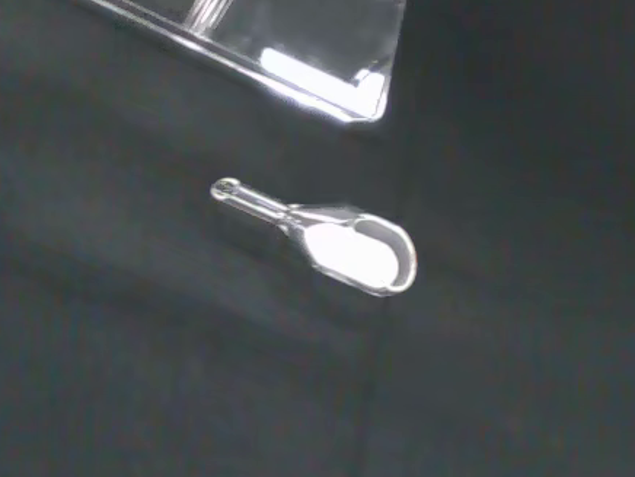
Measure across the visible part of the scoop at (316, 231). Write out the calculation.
Real size ≈ 10.9 cm
Endpoints: (211, 187), (416, 273)
Apparent size = √((416 − 211)² + (273 − 187)²) = 222 px
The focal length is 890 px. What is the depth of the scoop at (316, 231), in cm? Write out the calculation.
Depth = focal length × real size ÷ apparent size = 890 × 10.9 ÷ 222 = 43.7 cm
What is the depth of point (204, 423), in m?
0.382
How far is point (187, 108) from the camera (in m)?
0.432
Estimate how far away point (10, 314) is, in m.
0.364
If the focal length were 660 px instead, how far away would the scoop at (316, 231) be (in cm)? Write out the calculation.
Depth = focal length × real size ÷ apparent size = 660 × 10.9 ÷ 222 = 32.4 cm
